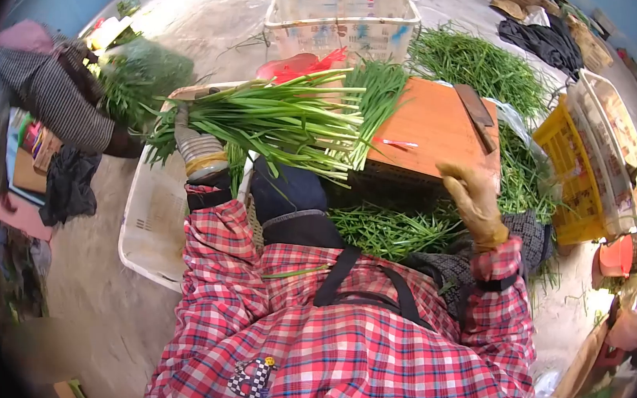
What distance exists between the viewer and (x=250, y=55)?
1.195 m

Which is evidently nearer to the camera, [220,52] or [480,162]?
[480,162]

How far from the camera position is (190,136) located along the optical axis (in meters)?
0.308

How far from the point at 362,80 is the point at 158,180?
30.98 inches

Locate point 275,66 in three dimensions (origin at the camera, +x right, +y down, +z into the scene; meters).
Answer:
(-0.200, -0.583, 0.948)

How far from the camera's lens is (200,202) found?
0.298 metres

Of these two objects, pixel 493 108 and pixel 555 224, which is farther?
pixel 555 224

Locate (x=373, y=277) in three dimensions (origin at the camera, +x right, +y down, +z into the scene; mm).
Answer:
(90, 133, 380)

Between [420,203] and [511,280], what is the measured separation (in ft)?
1.686

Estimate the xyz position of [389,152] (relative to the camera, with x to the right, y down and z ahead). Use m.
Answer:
(0.193, -0.125, 0.627)

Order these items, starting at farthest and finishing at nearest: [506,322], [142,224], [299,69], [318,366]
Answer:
[299,69]
[142,224]
[506,322]
[318,366]

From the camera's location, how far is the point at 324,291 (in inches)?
14.36

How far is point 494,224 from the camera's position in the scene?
0.266 m

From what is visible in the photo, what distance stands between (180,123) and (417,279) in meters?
0.499

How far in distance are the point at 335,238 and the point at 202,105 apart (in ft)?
1.139

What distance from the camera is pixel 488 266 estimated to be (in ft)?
0.847

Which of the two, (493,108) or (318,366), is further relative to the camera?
(493,108)

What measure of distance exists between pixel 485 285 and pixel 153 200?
3.192 ft

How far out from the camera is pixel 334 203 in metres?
0.869

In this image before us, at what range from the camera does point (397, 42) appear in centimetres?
85.3

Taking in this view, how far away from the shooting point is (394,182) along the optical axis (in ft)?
2.530

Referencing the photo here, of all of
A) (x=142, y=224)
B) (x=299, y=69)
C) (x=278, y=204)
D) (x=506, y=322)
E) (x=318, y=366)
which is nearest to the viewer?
(x=318, y=366)

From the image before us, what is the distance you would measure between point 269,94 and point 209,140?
108 millimetres
